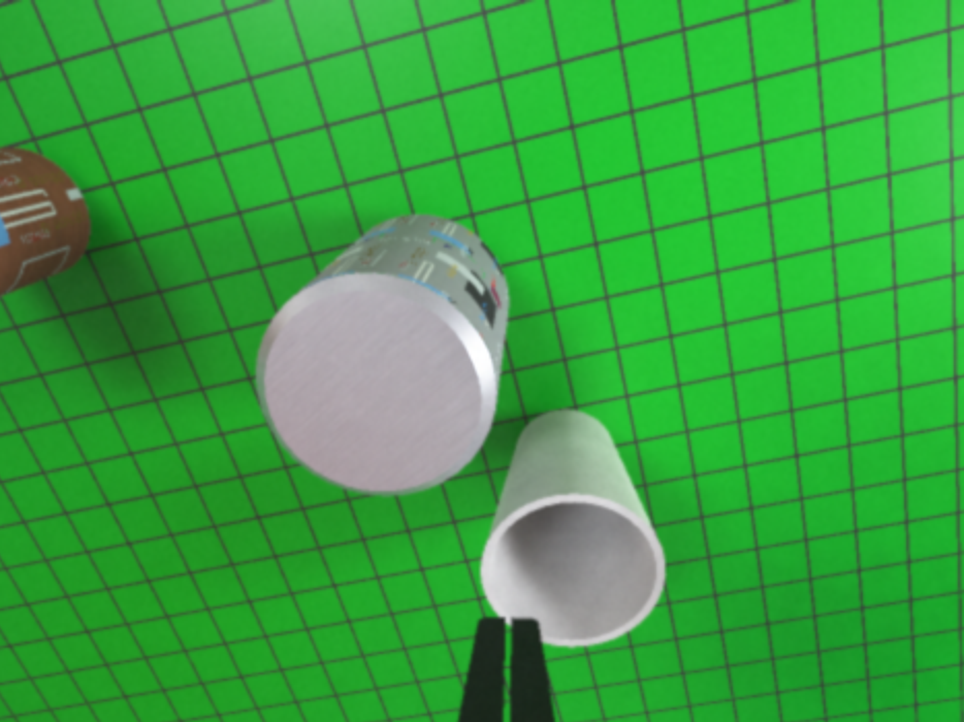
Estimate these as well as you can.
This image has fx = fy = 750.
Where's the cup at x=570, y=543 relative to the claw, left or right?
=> right
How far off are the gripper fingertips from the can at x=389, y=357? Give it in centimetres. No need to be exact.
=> 10
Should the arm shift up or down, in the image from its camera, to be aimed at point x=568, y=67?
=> up
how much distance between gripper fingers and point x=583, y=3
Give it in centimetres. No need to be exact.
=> 24
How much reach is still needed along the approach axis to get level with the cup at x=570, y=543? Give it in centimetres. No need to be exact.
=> 16
